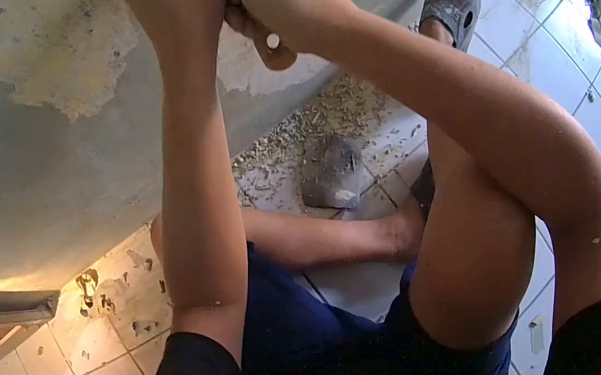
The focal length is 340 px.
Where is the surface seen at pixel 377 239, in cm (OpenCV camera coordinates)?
(13.2, 9.1, 56.5)

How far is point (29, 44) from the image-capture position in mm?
190

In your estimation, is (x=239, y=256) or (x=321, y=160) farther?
(x=321, y=160)

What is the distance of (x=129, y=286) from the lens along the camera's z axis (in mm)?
643

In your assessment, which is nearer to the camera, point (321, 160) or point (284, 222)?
point (284, 222)

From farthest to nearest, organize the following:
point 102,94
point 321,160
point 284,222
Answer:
point 321,160
point 284,222
point 102,94

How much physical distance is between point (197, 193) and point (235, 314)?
145mm

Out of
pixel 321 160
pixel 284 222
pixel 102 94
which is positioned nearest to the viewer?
pixel 102 94

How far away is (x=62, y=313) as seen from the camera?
648 mm

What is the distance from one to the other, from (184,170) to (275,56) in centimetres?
11.4

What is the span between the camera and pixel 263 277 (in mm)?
546

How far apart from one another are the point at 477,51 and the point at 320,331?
2.231ft

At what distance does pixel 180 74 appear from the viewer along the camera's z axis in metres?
0.212

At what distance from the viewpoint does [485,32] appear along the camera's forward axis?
0.670m

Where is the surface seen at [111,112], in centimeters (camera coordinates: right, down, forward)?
(-21.7, -8.2, 33.8)

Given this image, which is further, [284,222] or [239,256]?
[284,222]

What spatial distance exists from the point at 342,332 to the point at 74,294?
23.83 inches

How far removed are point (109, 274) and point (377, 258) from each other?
1.839 feet

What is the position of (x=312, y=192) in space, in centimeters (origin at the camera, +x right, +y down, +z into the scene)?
(2.3, 1.0, 63.3)

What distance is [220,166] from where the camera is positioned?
0.266 m

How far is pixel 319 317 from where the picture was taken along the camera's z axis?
1.722 ft

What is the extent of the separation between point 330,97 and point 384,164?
0.570 feet

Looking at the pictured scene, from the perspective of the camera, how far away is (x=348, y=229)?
1.847 ft
